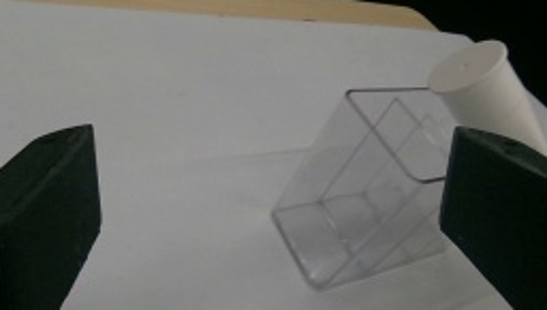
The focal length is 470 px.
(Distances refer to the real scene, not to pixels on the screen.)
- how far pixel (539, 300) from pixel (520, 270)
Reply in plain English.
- The distance is about 0.2 inches.
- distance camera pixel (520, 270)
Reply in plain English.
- It's roughly 3.3 inches from the lens.
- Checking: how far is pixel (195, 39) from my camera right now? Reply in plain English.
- That's 15.8 inches.
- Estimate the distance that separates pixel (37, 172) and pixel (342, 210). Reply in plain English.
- Straight line: 7.5 inches.
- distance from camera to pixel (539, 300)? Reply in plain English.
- Around 3.2 inches.
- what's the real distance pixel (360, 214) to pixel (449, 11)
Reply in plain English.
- The distance is about 46.4 inches.
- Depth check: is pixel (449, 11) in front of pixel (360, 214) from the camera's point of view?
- no
